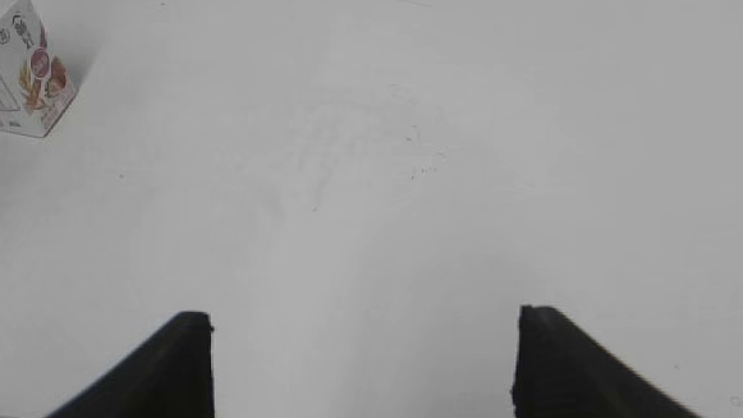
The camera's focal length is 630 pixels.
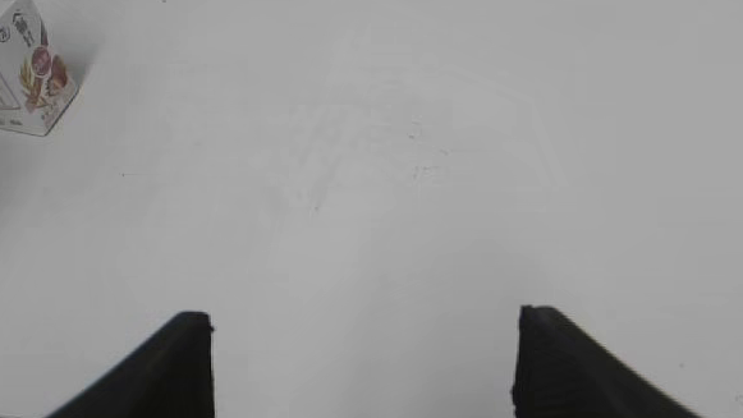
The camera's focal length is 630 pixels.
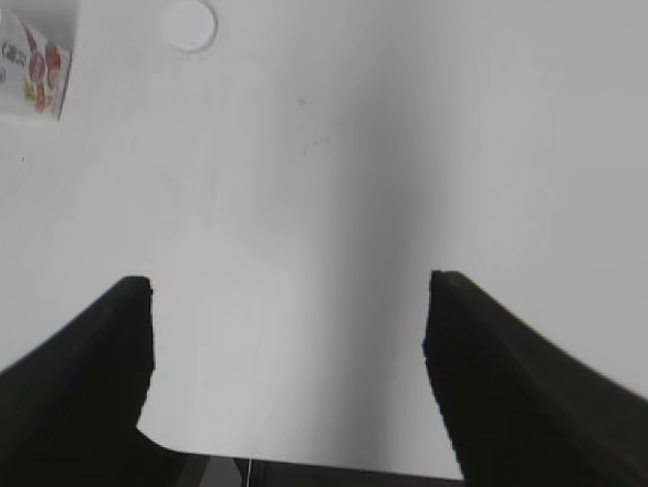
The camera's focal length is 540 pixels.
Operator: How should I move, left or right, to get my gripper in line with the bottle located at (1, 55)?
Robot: left
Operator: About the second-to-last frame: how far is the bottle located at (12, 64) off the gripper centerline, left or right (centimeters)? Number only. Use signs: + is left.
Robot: +22.0
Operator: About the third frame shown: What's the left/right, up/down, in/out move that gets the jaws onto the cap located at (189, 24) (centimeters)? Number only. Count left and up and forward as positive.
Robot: (+6.9, +2.6, +32.0)
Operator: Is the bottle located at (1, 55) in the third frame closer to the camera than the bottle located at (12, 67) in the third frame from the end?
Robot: yes
